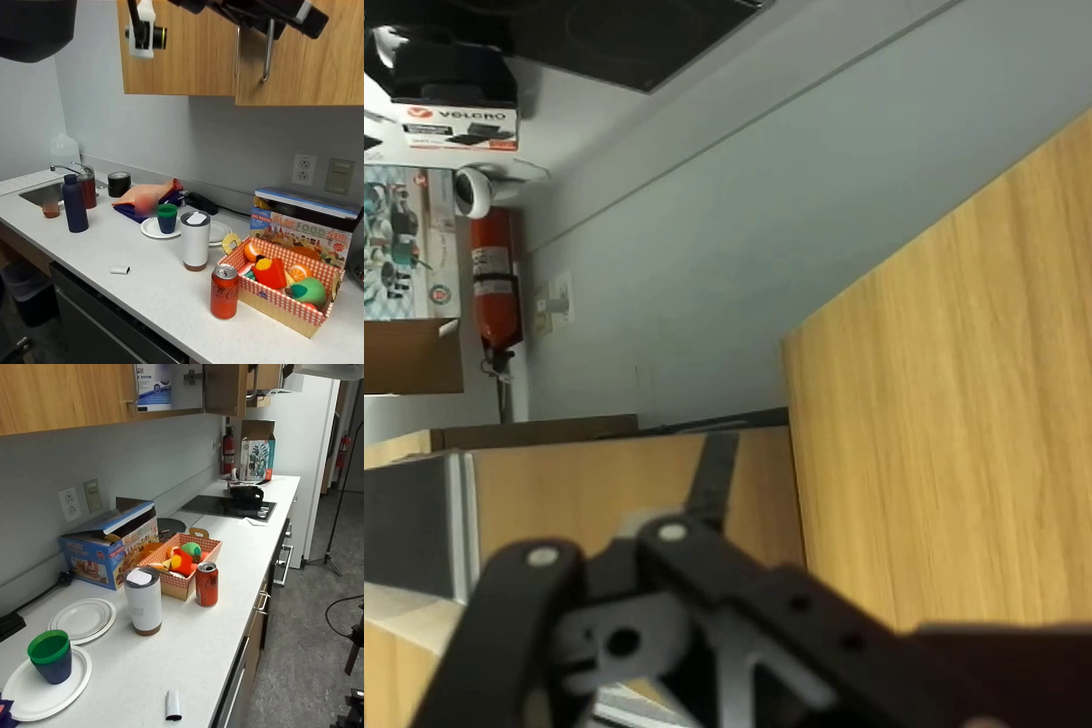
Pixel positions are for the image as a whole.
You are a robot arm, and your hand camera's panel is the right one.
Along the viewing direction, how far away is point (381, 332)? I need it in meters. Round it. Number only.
1.46
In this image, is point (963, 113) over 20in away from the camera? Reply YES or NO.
YES.
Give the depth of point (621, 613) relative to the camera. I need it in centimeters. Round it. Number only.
11
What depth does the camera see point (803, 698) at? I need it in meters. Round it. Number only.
0.08
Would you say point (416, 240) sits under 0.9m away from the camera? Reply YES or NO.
NO.
